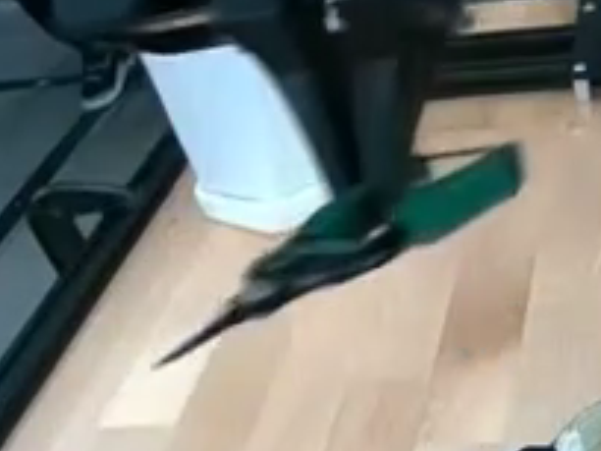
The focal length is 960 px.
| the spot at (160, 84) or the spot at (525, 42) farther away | the spot at (525, 42) |
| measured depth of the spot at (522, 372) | 51.5 cm |
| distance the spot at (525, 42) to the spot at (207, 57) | 30.0 cm |
